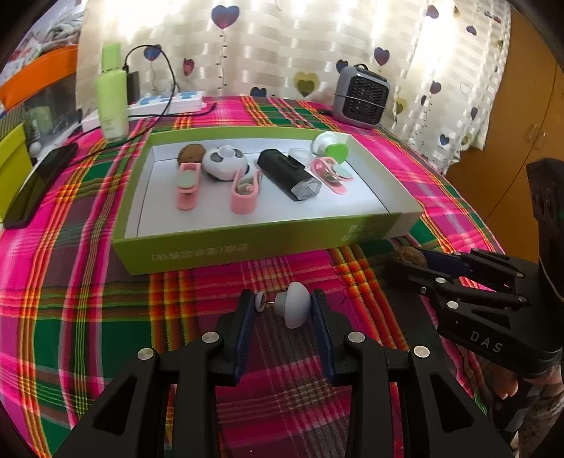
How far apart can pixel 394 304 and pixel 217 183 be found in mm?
181

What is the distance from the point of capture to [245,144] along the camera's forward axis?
228 millimetres

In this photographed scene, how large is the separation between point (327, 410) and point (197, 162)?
216 mm

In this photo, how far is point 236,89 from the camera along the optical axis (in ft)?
1.460

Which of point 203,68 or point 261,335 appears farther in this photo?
point 203,68

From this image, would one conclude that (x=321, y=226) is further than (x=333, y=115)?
No

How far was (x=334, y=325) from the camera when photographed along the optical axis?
0.081m

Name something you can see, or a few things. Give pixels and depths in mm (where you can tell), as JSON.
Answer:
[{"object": "pale mushroom-shaped knob", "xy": [295, 308], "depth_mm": 106}, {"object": "plaid tablecloth", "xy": [87, 318]}]

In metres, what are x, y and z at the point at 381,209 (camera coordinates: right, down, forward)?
(0.105, -0.022, 0.214)

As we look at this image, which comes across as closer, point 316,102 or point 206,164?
point 206,164

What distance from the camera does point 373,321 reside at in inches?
5.06

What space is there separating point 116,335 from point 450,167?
119.1 cm

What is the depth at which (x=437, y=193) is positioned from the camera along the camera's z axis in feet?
0.953

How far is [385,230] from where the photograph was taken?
17.0 centimetres

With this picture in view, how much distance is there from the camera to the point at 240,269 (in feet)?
0.455

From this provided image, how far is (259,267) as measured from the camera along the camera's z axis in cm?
14.3

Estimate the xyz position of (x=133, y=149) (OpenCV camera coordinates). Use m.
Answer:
(-0.190, -0.105, 0.222)

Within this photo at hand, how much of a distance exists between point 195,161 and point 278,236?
117 mm
